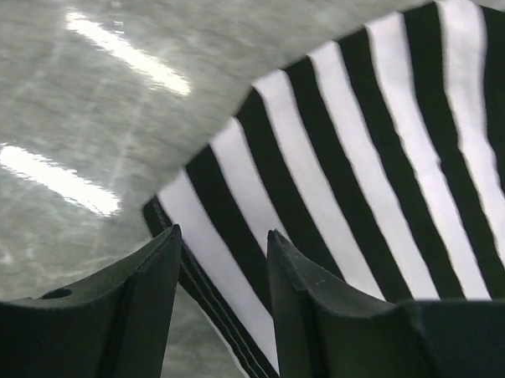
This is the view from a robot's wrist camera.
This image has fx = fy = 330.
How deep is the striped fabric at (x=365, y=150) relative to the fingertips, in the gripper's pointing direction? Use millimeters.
78 millimeters.

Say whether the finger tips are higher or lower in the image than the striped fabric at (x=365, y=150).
Lower.

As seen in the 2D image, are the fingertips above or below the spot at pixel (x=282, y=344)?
Above.

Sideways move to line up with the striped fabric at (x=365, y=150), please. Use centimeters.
Right by 8.8 centimeters.

